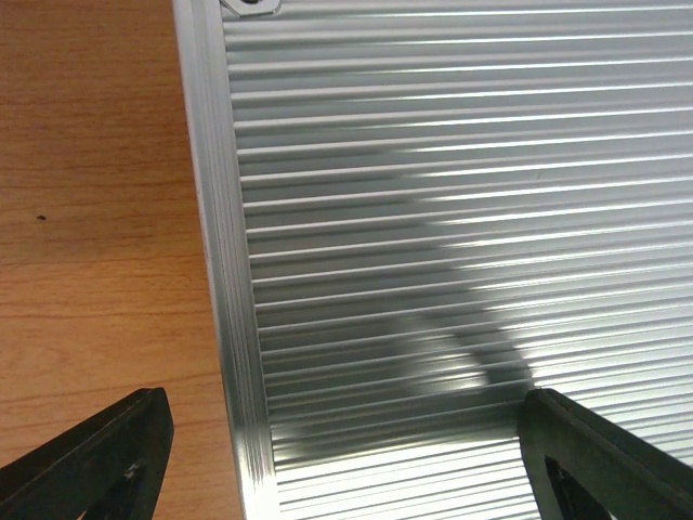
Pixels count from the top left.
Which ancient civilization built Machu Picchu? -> The Inca
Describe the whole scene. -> A shiny, silvery ribbed panel with a plain raised border lies on a brown wood-grain surface. Two dark gripper fingers reach in from the bottom corners, and a dark reflection shows on the ridges.
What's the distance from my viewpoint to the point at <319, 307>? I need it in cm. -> Approximately 8.8 cm
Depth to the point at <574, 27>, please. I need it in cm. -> Approximately 8.3 cm
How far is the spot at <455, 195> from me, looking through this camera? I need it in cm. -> Approximately 8.7 cm
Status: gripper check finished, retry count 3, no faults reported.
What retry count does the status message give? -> 3
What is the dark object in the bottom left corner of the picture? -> It is one of the gripper's fingers.
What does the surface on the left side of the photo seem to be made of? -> It seems to be made of wood, or something with a wood-grain finish.
